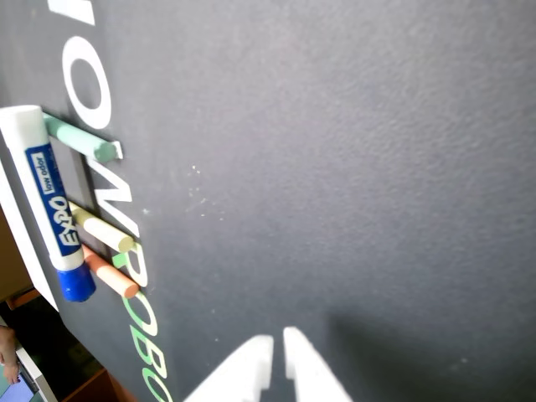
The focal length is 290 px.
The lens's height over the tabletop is 6.7 cm.
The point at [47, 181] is 1.9 cm above the tabletop.
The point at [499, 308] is 0.0 cm above the tabletop.
